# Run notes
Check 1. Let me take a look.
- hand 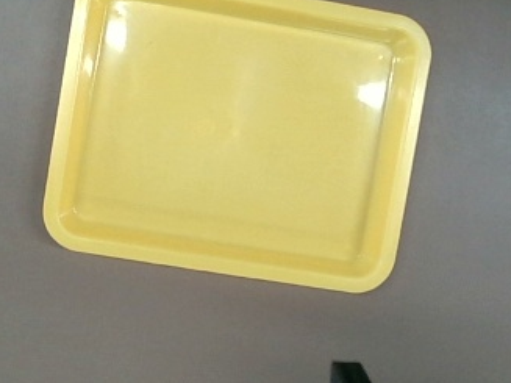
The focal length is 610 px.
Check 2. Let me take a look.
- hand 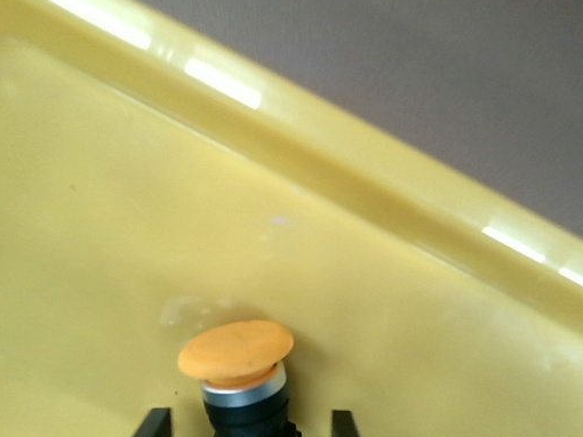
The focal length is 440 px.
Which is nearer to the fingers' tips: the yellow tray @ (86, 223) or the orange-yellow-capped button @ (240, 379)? orange-yellow-capped button
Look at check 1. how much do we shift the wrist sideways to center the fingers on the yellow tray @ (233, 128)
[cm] right 5.0
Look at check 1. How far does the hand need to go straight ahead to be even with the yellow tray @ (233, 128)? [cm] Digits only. 42.9
